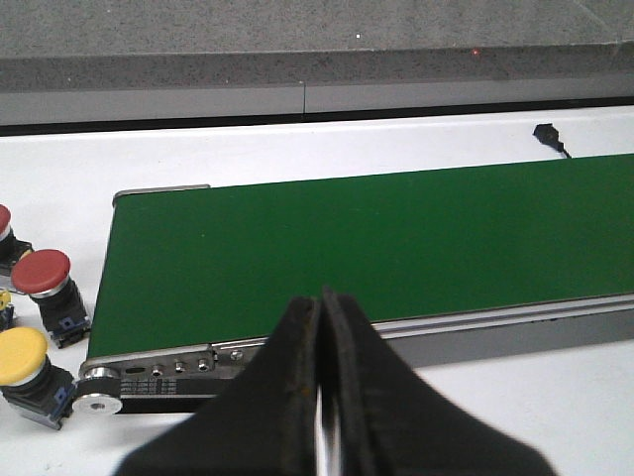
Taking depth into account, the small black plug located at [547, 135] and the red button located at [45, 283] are 21.4 in apart.
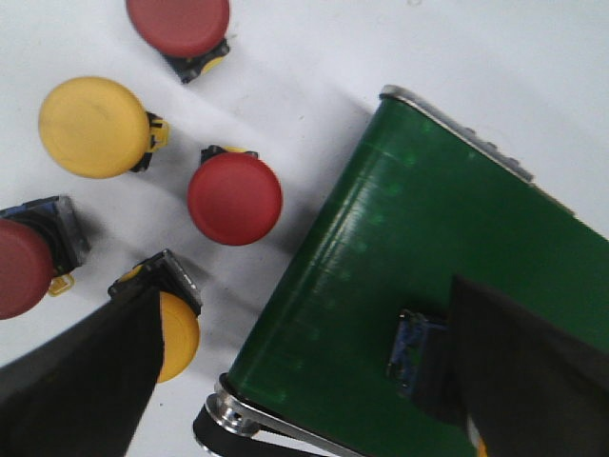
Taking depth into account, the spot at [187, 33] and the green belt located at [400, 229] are 4.8 in apart.
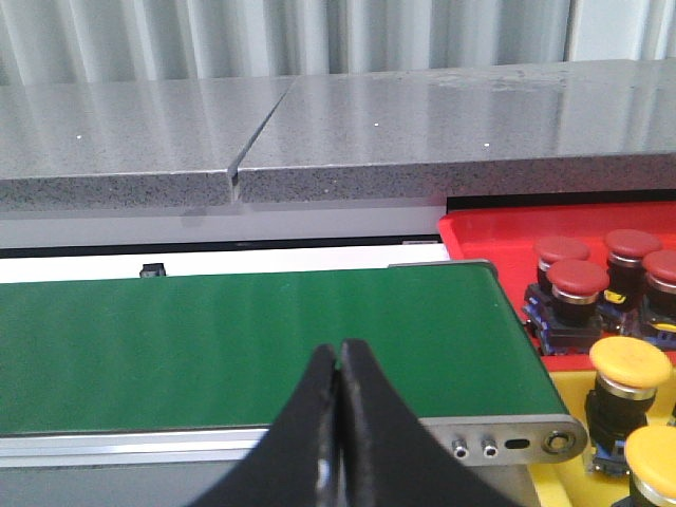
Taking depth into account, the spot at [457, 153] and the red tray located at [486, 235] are 3.6 in apart.
